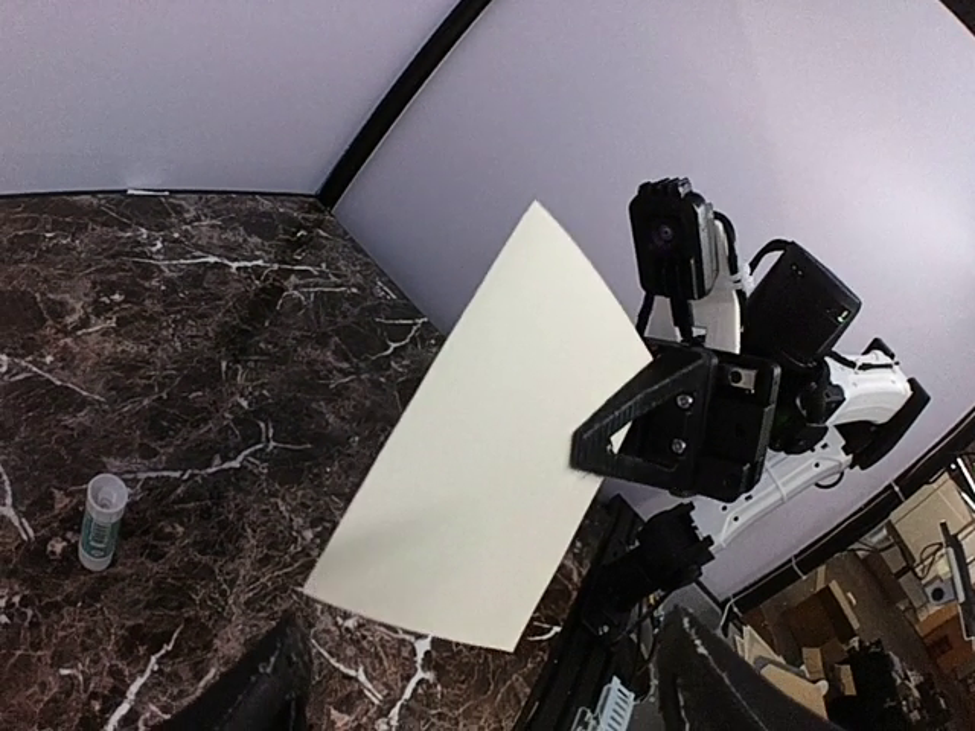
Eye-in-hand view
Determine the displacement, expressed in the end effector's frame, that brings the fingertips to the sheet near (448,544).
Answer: It's 1.1 centimeters left, 2.8 centimeters down and 5.9 centimeters forward.
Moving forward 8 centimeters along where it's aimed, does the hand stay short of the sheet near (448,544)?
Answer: nope
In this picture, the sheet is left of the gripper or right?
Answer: I'm going with left.
